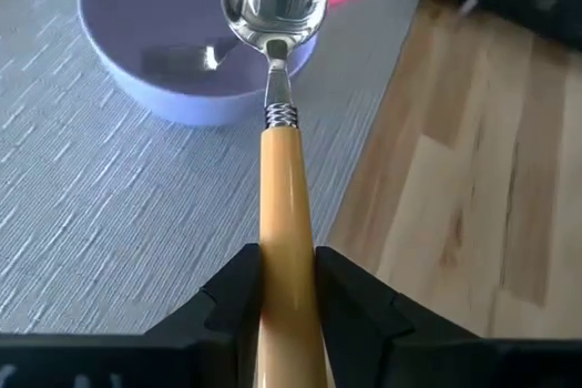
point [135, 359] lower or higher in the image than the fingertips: lower
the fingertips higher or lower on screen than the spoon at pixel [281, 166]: lower
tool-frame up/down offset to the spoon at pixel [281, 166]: 3 cm up
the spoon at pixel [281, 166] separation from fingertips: 3 cm
